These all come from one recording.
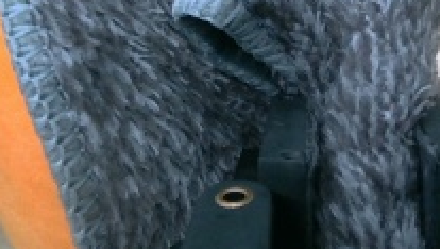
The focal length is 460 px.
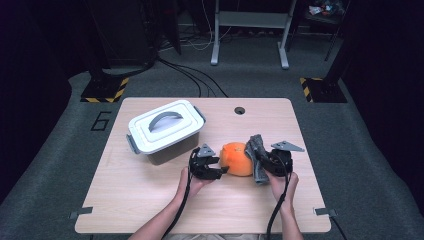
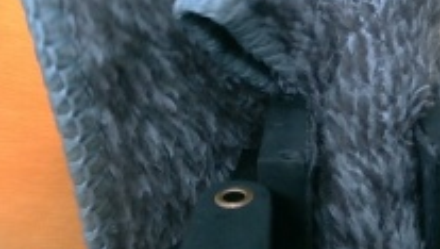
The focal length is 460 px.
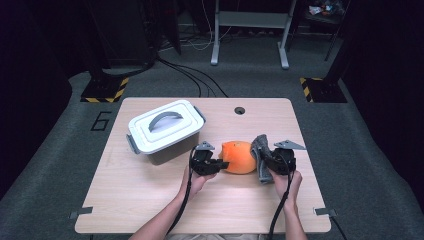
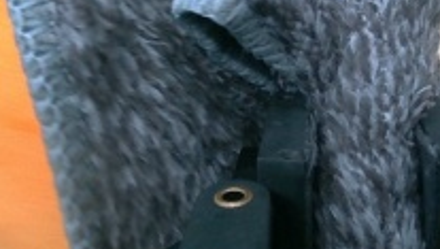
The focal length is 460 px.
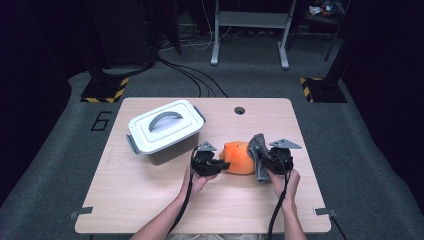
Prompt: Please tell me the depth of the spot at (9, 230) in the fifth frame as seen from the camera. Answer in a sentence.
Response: The camera sees the spot at (9, 230) in the fifth frame at a depth of 12.5 centimeters.

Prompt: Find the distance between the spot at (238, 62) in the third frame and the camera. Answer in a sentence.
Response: From where the picture was taken, the spot at (238, 62) in the third frame is about 9.4 centimeters away.

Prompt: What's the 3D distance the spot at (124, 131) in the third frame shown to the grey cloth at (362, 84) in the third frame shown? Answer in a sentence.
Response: The real-world distance between the spot at (124, 131) in the third frame shown and the grey cloth at (362, 84) in the third frame shown is approximately 4.8 centimeters.

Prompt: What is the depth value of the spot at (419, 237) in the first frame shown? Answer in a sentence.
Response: The image puts the spot at (419, 237) in the first frame shown at a depth of 7.4 centimeters.

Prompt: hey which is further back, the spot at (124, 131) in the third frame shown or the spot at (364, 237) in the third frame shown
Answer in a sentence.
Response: As for the spot at (124, 131) in the third frame shown and the spot at (364, 237) in the third frame shown, the farther away is the spot at (124, 131) in the third frame shown.

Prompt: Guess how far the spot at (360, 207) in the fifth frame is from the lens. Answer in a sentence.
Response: The spot at (360, 207) in the fifth frame lies at roughly 7.7 centimeters from the camera.

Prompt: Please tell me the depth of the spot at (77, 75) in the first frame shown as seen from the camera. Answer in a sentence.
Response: The estimated depth of the spot at (77, 75) in the first frame shown from the camera is 9.5 centimeters.

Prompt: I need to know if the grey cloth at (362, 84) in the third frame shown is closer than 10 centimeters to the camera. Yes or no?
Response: Yes.

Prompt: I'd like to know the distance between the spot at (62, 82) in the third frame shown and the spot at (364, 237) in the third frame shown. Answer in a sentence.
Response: From the spot at (62, 82) in the third frame shown to the spot at (364, 237) in the third frame shown it is 6.2 centimeters.

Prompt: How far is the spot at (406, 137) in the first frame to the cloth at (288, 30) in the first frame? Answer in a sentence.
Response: The segment joining the spot at (406, 137) in the first frame and the cloth at (288, 30) in the first frame has a length of 3.2 centimeters.

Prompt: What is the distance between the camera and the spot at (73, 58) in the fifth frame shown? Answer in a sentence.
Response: The estimated depth of the spot at (73, 58) in the fifth frame shown from the camera is 9.6 centimeters.

